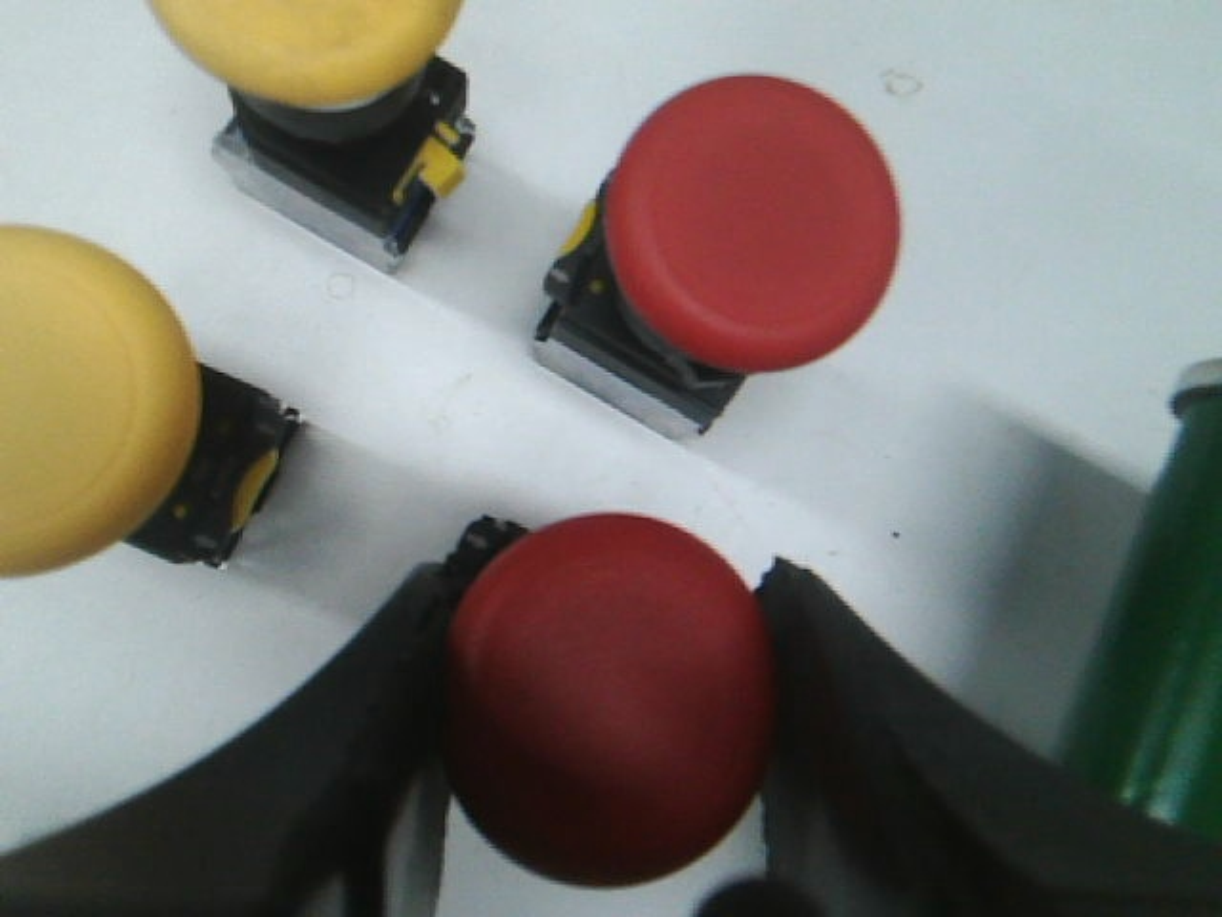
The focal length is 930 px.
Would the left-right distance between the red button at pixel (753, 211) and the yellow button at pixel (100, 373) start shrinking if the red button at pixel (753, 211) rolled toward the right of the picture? no
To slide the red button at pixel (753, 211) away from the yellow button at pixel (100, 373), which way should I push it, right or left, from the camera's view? right
